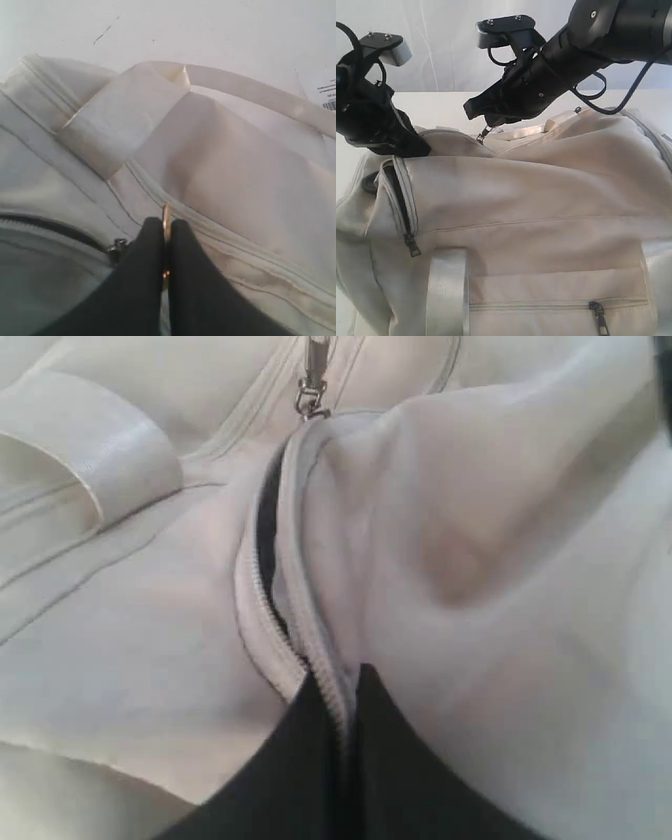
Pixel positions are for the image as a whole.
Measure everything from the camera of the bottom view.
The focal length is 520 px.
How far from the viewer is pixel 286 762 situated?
0.077 meters

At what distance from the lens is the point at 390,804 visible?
6.6cm

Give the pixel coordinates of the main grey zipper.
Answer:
[263,599]

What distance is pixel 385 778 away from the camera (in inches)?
2.88

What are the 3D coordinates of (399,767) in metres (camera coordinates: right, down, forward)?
(0.009, 0.030, 0.076)

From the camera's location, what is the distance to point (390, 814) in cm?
6.4

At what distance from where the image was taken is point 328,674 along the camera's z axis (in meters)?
0.107

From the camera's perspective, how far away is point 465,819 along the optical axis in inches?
2.48

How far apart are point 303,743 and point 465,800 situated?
0.027m

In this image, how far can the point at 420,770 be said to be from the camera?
7.5 cm

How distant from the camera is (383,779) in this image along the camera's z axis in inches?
2.87

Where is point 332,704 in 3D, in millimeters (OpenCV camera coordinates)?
(0, 26, 97)
